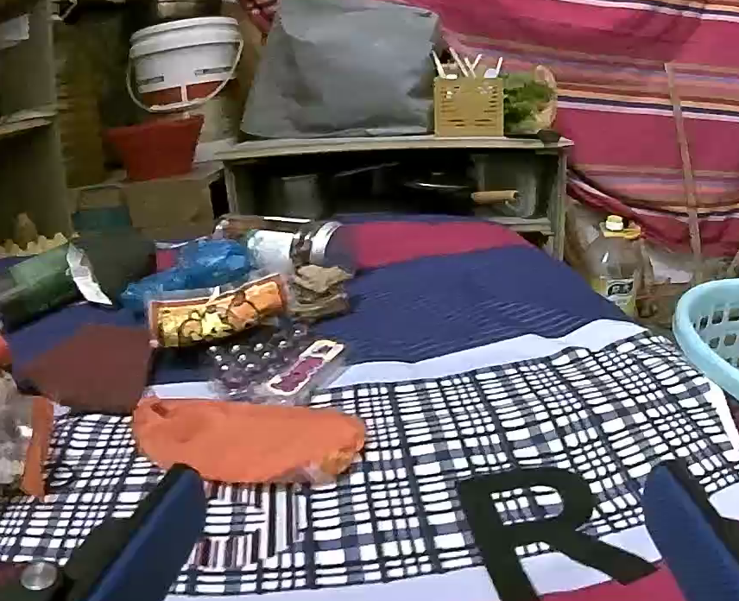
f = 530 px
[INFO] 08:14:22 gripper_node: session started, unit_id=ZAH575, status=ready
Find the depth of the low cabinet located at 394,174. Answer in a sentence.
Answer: Relative to the camera, the low cabinet located at 394,174 sits at a depth of 127.0 cm.
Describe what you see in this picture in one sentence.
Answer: A bed-like surface with a patterned cover holds an assortment of bags, packets and a jar on its left side, with a low shelf, buckets and a striped pink cloth behind it.
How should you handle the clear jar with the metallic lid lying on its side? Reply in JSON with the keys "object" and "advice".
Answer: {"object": "clear jar with metallic lid", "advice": "Grip it gently but firmly around the body, keep it from rolling, and avoid squeezing hard or dropping it in case it is breakable."}
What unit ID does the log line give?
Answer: The unit ID in the log line is ZAH575.
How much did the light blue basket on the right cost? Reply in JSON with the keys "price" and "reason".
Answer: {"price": null, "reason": "I can't tell what the basket cost from a photo."}
